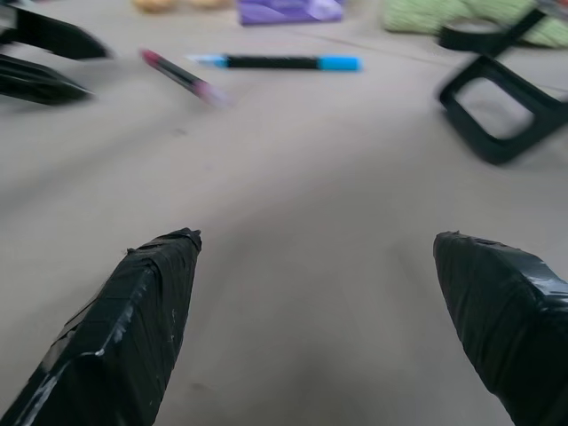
Find the distance between the spot at pixel (x=205, y=378) and the camera. Reply in plain English.
Answer:
Maybe 98 millimetres.
the spot at pixel (x=319, y=352) vs the spot at pixel (x=472, y=246), which is further away
Reply in plain English.
Answer:
It would be the spot at pixel (x=319, y=352).
Please tell me the depth of the spot at pixel (x=138, y=255) as seen from the camera. Reply in plain English.
Answer:
76 millimetres from the camera.
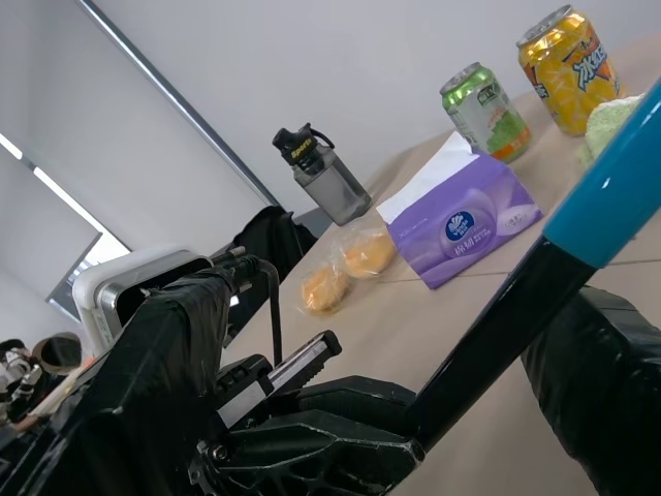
Find the distance between the spot at pixel (x=590, y=217) and the camera. Reply in plain English.
Answer:
Maybe 58 millimetres.
the spot at pixel (x=201, y=385) vs the spot at pixel (x=400, y=162), which is further away
Reply in plain English.
Answer:
It would be the spot at pixel (x=400, y=162).
Please tell me the depth of the spot at pixel (x=105, y=307) as seen from the camera. Reply in plain English.
Answer:
143 millimetres from the camera.
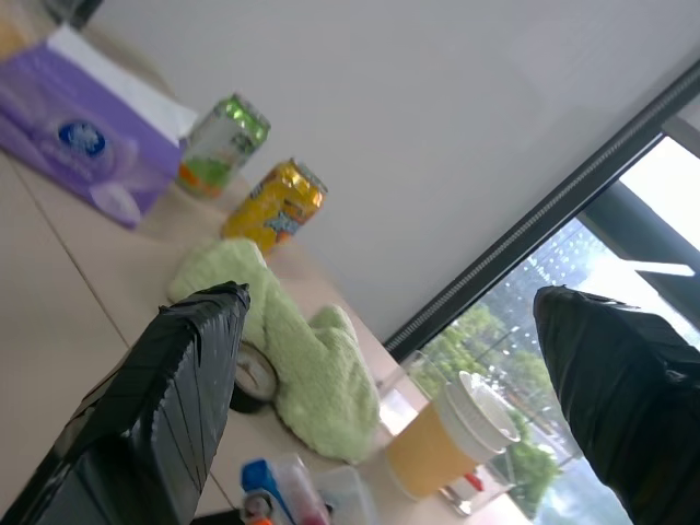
Find the distance between the spot at pixel (x=46, y=100) and the camera. Reply in plain English.
Answer:
Maybe 264 millimetres.
the spot at pixel (x=186, y=371) vs the spot at pixel (x=73, y=211), which is further away
Reply in plain English.
Answer:
It would be the spot at pixel (x=73, y=211).
Please tell me the depth of the spot at pixel (x=118, y=142) as seen from the camera. Reply in plain English.
Answer:
287 millimetres from the camera.
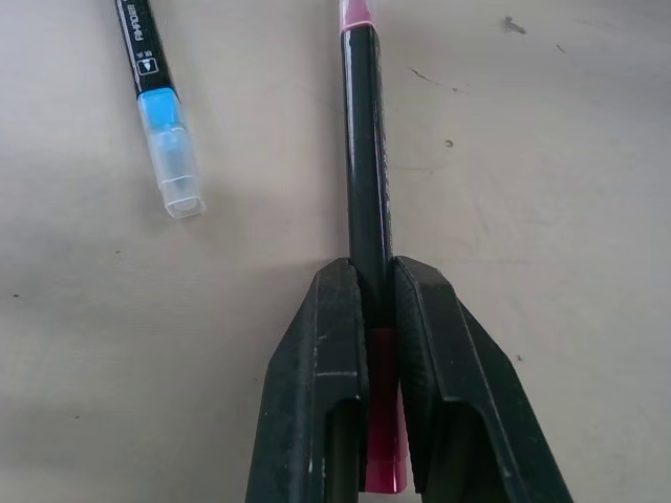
Find the distance between the spot at pixel (x=235, y=388) and the camera. Reply in plain English.
Answer:
Maybe 88 millimetres.
the spot at pixel (x=545, y=61) vs the spot at pixel (x=52, y=287), which is further away
Reply in plain English.
Answer:
It would be the spot at pixel (x=545, y=61).
Please tell me the depth of the spot at pixel (x=429, y=346) as seen from the camera. Reply in plain English.
Answer:
65 millimetres from the camera.
